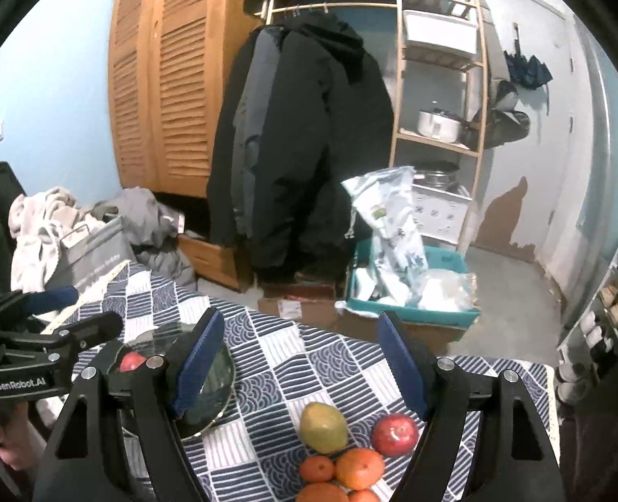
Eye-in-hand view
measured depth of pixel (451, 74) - 27.2 inches.
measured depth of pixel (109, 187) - 37.6 inches.
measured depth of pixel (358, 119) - 23.5 inches.
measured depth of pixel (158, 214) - 33.1 inches.
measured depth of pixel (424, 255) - 27.3 inches.
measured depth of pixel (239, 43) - 22.1 inches.
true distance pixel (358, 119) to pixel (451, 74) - 22.9 inches.
